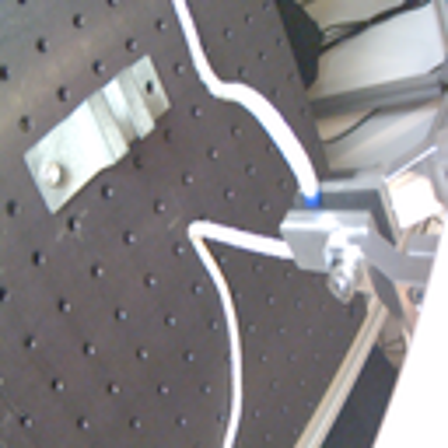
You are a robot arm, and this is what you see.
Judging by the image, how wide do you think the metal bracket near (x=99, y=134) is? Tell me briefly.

The span of the metal bracket near (x=99, y=134) from edge to edge is 0.03 m.

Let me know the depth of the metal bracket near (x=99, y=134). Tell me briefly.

The distance between the lens and the metal bracket near (x=99, y=134) is 0.18 m.

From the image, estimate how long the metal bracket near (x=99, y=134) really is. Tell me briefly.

Along its longest axis, the metal bracket near (x=99, y=134) measures 0.09 m.

